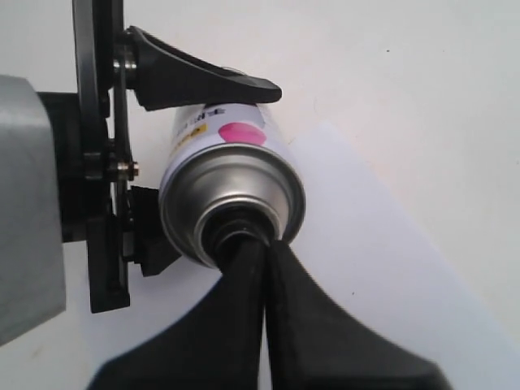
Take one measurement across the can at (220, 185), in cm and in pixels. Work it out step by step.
Physical size ≈ 5.5 cm
Endpoints: (160, 185), (302, 185)
Apparent size = 302 - 160 = 142 px
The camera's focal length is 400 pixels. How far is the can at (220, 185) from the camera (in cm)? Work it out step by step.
Distance from the camera = focal length × physical size / apparent size = 400 × 5.5 / 142 = 15.5 cm
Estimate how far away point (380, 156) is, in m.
0.264
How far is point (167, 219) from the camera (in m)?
0.153
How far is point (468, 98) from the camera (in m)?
0.263
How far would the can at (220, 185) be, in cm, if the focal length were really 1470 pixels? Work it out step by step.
Distance from the camera = focal length × physical size / apparent size = 1470 × 5.5 / 142 = 56.9 cm
